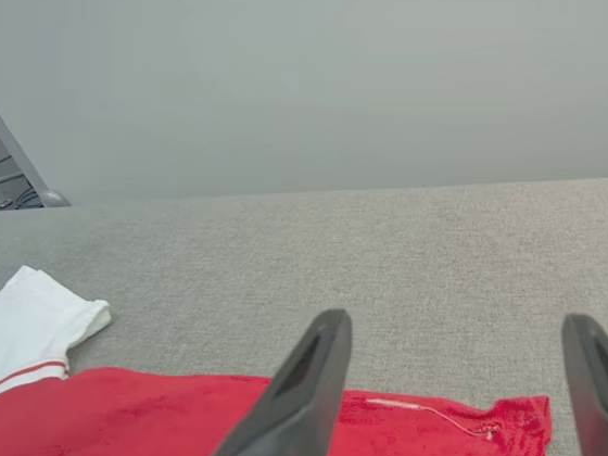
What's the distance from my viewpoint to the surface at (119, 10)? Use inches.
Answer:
27.1 in
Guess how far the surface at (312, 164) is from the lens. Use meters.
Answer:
0.724 m
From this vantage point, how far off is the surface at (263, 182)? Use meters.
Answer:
0.773 m
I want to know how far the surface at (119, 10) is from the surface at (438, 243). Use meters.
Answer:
0.506 m
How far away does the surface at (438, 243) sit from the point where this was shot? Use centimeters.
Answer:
36.4 cm
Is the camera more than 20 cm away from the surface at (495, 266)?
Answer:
yes
